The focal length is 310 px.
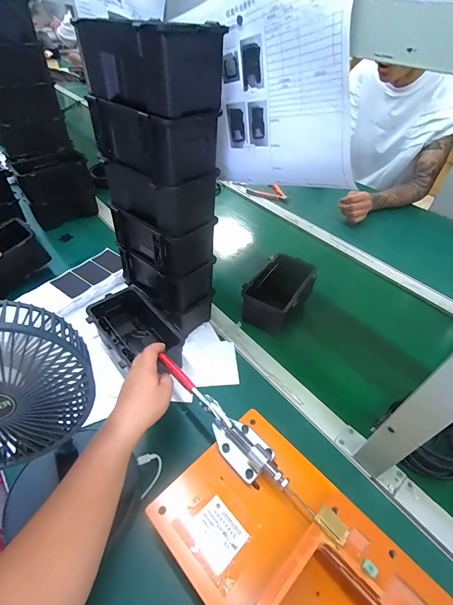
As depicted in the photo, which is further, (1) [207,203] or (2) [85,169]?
(2) [85,169]

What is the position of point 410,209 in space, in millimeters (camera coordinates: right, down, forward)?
(620, -314, 1060)

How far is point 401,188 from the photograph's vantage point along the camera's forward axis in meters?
1.017

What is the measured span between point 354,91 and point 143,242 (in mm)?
1086

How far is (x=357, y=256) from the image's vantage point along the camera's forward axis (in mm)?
843

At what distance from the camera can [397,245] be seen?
3.017 feet

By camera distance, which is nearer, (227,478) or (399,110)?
(227,478)

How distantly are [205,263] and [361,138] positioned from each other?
3.357ft

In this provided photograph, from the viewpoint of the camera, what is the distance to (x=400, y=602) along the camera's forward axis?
0.974 ft

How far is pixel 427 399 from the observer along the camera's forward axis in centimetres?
32.6

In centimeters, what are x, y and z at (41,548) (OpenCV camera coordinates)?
(-17.7, 23.5, 30.0)

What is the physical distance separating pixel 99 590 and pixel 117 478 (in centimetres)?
15.1

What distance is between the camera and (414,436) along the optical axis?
35.9cm

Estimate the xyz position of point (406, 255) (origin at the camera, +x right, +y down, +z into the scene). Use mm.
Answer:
(514, -133, 895)

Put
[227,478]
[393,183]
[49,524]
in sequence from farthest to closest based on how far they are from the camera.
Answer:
1. [393,183]
2. [227,478]
3. [49,524]

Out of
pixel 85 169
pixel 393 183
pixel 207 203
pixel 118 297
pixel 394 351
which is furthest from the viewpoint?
pixel 393 183

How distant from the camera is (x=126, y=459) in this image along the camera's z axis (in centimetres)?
35.6

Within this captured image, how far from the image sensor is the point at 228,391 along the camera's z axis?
54.1 cm

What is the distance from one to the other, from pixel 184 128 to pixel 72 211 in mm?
657

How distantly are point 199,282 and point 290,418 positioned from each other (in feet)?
0.893

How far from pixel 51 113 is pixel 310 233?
76.5 centimetres

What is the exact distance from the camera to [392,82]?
97.6 centimetres

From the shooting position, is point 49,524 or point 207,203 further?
point 207,203
